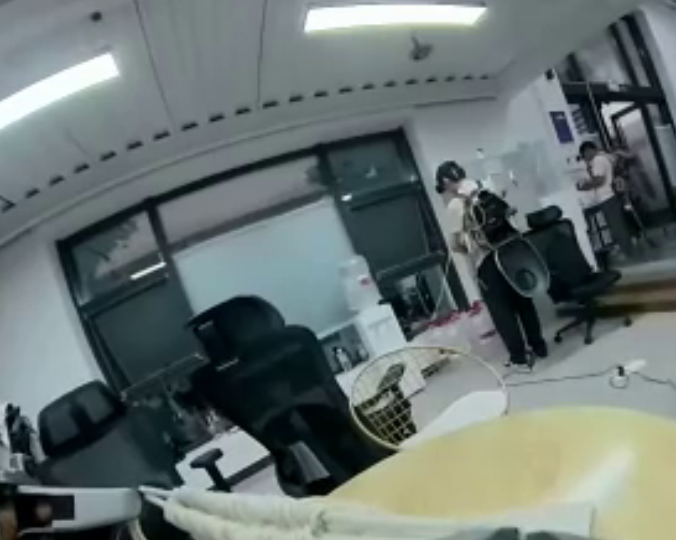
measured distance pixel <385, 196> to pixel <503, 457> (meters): 3.98
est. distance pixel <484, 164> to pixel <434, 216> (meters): 0.83
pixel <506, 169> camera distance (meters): 3.67
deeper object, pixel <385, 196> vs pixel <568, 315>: pixel <385, 196>
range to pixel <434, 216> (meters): 4.19
